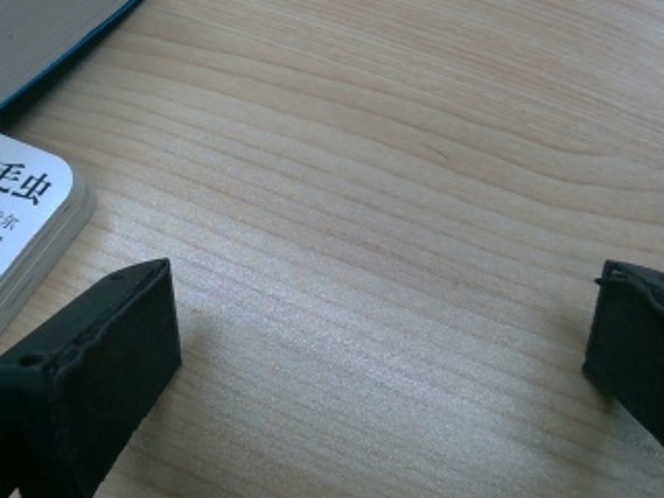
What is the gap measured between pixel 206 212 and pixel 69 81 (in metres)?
0.065

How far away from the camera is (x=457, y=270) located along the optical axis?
105 millimetres

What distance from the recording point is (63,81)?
0.136m

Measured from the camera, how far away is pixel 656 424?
6.8cm

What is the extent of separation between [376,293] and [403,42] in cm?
8.3

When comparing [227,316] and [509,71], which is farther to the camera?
[509,71]

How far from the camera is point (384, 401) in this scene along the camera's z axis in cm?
9.3

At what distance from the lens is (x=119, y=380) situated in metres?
0.067

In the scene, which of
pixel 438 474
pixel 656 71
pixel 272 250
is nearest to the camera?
pixel 438 474

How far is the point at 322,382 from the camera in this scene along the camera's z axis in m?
0.095

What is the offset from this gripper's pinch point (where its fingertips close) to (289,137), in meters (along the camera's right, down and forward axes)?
(-0.023, -0.037, 0.012)

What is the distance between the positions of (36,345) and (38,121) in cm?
9.7

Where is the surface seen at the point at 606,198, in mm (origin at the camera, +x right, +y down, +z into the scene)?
(70, -13, 113)

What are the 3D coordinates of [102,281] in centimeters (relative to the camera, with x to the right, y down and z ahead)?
(-3.8, 0.5, 7.6)

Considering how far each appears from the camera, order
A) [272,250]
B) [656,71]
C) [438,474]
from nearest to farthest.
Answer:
[438,474] → [272,250] → [656,71]

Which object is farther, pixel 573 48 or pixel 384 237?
pixel 573 48

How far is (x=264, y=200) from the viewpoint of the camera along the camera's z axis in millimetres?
116

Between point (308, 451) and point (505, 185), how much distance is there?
79 millimetres

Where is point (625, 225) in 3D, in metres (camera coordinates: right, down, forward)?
(0.073, -0.006, 0.109)

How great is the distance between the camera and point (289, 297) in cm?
10.4

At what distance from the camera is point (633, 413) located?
0.237ft

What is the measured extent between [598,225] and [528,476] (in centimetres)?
6.2

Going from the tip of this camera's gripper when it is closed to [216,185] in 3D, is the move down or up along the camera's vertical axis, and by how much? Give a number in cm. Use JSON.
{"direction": "up", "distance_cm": 2.3}

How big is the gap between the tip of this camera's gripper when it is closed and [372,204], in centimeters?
1.8

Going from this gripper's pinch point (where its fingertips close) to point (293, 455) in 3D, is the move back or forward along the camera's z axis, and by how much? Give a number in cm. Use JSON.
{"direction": "back", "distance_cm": 2.3}

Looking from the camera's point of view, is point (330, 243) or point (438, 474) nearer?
point (438, 474)

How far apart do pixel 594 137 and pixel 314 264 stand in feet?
0.278
